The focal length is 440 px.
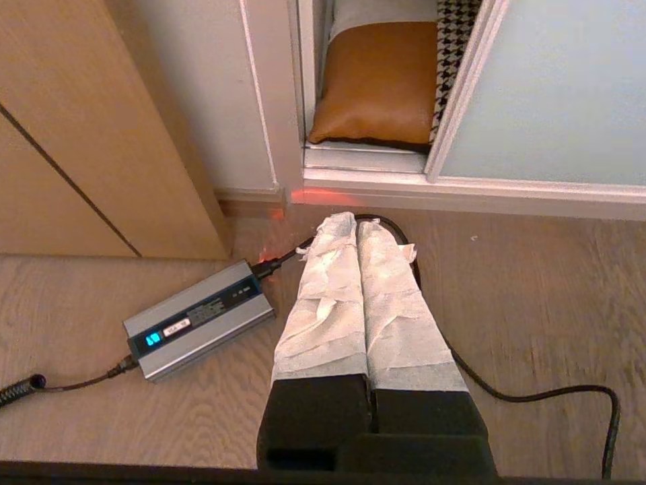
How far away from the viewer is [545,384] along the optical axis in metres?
0.707

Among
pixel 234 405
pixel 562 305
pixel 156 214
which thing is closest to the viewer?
pixel 156 214

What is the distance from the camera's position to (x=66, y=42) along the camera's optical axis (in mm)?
360

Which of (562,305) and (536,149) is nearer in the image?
(536,149)

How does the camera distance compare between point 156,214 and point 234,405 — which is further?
point 234,405

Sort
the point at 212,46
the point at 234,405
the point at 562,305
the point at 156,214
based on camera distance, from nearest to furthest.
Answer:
the point at 212,46
the point at 156,214
the point at 234,405
the point at 562,305

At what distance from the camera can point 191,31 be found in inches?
19.18

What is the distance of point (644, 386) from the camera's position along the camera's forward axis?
2.319 feet

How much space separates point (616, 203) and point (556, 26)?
432 millimetres

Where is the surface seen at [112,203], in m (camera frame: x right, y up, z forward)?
(-0.294, 0.055, 0.598)

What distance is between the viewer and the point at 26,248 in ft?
2.451

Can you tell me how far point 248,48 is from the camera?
0.518m

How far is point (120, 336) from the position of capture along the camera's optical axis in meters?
0.736

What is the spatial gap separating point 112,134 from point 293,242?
0.403m

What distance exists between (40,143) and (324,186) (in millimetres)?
454

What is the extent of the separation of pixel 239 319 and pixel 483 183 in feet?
1.583

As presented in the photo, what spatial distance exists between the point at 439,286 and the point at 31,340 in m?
0.714

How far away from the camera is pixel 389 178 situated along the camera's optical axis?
2.567 feet

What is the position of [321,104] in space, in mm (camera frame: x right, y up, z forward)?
(-4, 240, 758)

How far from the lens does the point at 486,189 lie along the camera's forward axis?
78.4cm

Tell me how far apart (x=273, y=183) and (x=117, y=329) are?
1.218ft

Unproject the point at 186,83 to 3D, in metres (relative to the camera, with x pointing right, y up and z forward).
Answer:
(-0.176, 0.205, 0.557)

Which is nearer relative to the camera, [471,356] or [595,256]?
[471,356]
